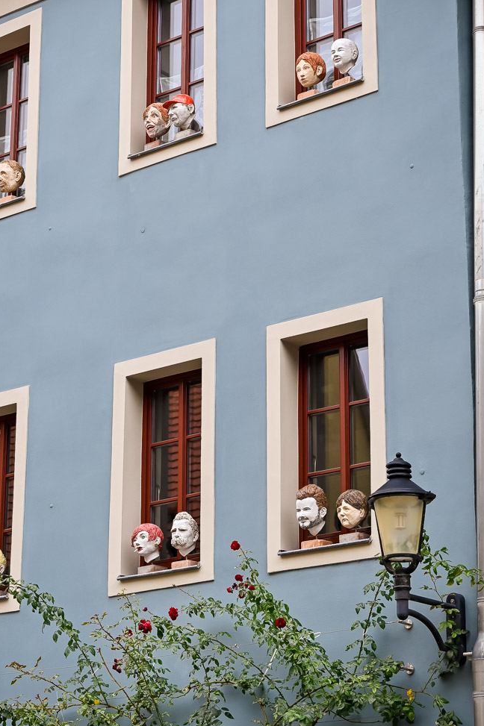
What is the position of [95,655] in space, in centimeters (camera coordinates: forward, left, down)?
(1179, 109, 218)

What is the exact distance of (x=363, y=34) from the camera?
38.1 feet

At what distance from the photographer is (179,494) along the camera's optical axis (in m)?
12.0

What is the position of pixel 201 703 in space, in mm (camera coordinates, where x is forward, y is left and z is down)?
(11160, 286, 2394)

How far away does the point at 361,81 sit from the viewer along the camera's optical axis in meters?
11.5

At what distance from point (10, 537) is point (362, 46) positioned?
4.96 meters

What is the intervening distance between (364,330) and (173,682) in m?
2.87

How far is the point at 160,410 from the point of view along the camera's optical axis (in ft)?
41.2

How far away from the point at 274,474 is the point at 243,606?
94 centimetres

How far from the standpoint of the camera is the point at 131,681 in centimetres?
1159

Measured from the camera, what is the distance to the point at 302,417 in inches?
453

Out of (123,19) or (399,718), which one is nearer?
(399,718)

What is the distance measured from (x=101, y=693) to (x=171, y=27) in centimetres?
567

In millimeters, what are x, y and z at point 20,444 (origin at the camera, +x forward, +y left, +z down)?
(13034, 1825, 671)

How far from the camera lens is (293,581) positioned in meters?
11.0

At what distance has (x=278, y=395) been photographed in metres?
11.4

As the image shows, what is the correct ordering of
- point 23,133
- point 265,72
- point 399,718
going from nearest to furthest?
point 399,718
point 265,72
point 23,133

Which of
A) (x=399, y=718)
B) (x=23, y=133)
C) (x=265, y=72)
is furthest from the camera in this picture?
(x=23, y=133)

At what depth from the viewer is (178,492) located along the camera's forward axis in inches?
475

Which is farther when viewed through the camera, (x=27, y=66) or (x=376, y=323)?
(x=27, y=66)

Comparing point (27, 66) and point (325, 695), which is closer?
point (325, 695)

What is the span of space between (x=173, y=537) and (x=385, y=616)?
2003 millimetres

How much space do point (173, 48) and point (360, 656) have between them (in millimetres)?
5677
